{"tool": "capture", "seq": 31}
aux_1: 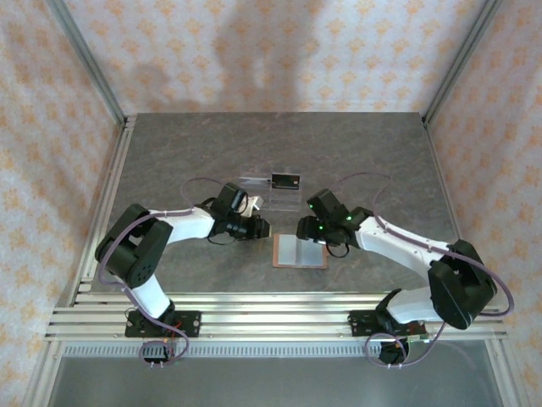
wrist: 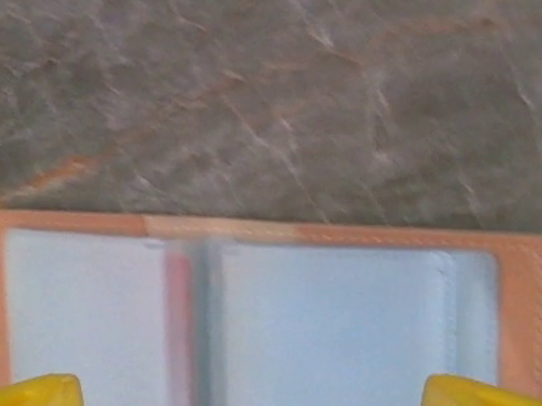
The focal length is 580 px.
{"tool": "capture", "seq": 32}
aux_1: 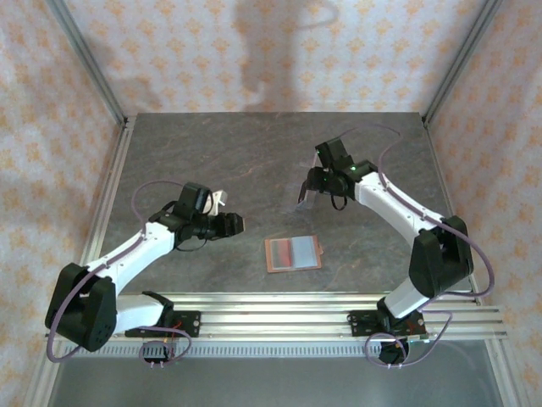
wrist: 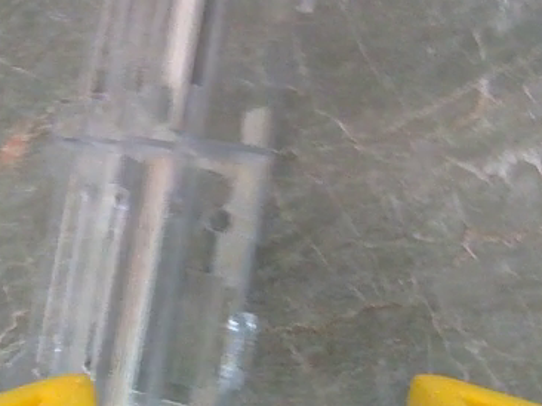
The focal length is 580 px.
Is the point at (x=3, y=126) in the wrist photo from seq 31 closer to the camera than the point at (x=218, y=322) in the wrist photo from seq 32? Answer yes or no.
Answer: Yes
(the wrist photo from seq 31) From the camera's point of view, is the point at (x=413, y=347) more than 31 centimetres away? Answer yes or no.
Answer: No
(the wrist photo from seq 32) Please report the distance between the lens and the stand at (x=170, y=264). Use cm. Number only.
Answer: 23.5
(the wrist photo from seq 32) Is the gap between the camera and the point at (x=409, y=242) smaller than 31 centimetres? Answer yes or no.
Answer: Yes
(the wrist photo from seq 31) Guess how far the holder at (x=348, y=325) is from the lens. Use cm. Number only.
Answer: 14.6
